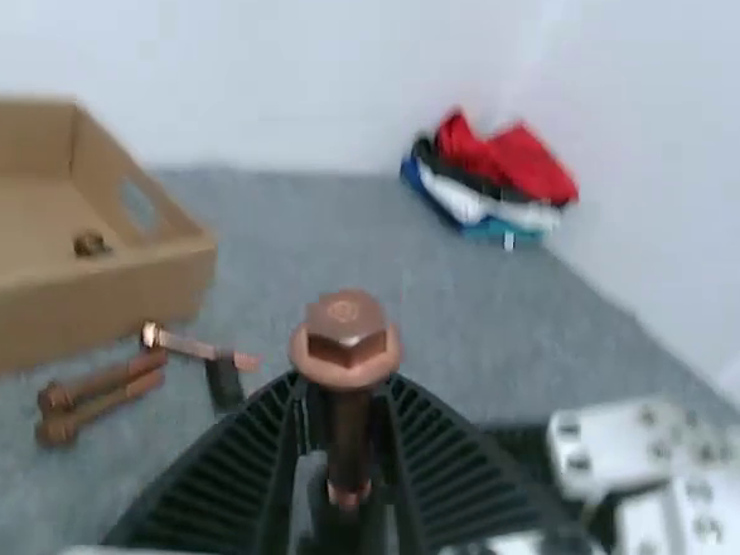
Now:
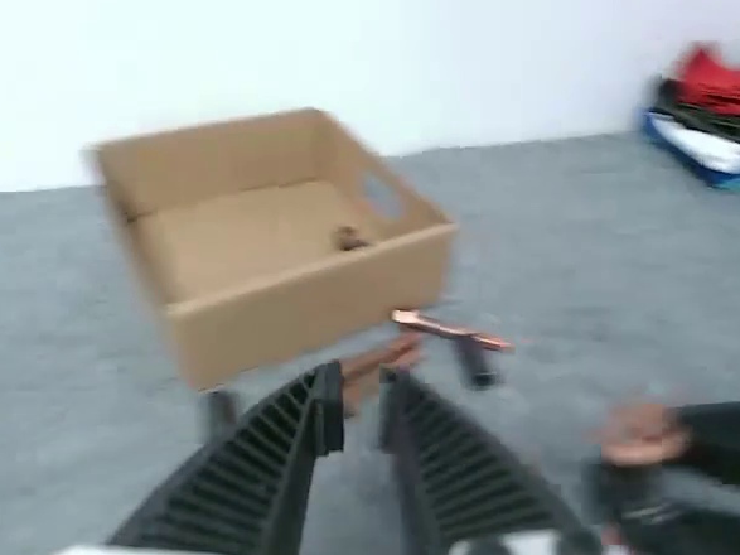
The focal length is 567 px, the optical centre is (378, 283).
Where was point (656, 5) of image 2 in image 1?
[422, 68]
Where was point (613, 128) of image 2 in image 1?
[382, 171]
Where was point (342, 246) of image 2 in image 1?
[83, 253]
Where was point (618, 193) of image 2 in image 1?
[380, 230]
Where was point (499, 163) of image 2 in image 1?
[274, 188]
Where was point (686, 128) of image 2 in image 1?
[441, 178]
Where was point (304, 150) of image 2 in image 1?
[50, 142]
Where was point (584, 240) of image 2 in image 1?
[346, 270]
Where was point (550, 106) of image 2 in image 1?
[326, 141]
